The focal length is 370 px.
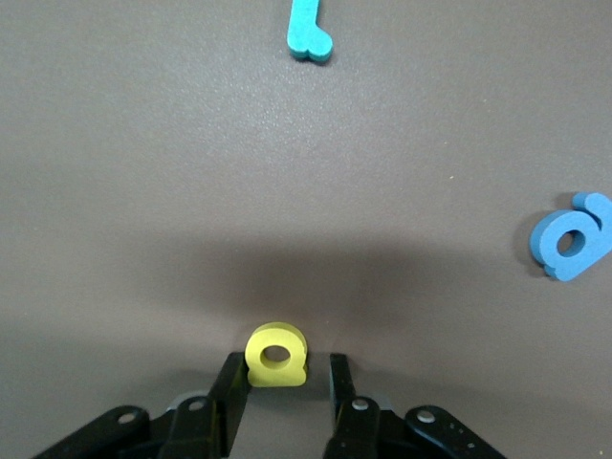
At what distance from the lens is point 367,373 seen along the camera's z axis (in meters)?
0.15

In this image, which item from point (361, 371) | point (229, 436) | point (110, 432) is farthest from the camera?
point (361, 371)

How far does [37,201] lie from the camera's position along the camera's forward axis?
14.7 cm

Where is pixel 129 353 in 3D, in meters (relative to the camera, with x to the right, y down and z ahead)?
(-0.076, 0.050, 0.155)

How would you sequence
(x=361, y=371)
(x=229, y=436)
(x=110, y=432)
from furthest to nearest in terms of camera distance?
1. (x=361, y=371)
2. (x=229, y=436)
3. (x=110, y=432)

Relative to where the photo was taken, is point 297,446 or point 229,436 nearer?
point 229,436

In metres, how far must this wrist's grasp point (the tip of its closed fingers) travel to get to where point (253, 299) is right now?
0.04

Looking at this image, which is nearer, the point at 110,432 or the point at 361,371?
the point at 110,432

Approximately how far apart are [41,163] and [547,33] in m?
0.20

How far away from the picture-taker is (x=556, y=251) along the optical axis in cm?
13.9

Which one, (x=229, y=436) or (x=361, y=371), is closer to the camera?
(x=229, y=436)

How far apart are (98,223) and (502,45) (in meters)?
0.17

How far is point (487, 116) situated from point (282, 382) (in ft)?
0.43

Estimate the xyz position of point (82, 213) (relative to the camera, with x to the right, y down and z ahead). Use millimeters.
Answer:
(-91, -8, 147)

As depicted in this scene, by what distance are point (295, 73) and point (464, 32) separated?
0.06 m

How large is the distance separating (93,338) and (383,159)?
0.14m

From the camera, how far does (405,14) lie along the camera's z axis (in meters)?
0.14

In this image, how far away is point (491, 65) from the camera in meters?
0.14

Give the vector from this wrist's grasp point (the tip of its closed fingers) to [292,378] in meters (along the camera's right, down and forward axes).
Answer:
(0.004, -0.004, -0.015)

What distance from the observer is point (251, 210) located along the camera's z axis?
14.6 cm

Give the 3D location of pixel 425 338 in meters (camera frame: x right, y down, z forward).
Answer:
(0.048, 0.044, 0.153)

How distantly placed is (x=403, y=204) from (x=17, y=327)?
0.17 metres

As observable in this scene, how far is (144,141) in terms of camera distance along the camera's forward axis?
14.3 centimetres

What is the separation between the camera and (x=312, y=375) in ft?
0.51

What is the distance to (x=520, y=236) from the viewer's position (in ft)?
0.48

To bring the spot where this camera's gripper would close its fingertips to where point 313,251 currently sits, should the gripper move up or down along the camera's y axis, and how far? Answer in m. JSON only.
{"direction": "up", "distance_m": 0.055}

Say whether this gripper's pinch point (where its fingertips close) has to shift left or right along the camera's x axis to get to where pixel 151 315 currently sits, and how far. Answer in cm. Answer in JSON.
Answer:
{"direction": "left", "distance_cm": 5.5}
